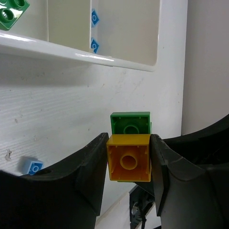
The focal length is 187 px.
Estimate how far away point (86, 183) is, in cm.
8.1
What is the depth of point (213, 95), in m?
0.631
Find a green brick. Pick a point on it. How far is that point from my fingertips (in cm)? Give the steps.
Where the fingertips would meet: at (131, 137), depth ≈ 14.9 cm
Green brick: at (129, 124), depth ≈ 15.0 cm
Forward = object depth − fingertip depth = 15.0 − 14.9 = 0.1 cm
Right of the fingertips ≈ -0.2 cm
Down from the fingertips ≈ -1.1 cm
Total distance = √(forward² + right² + down²) = √(0.1² + (-0.2)² + (-1.1)²) = 1.1 cm
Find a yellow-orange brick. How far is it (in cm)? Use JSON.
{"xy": [129, 163], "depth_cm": 13.9}
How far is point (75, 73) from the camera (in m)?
0.240
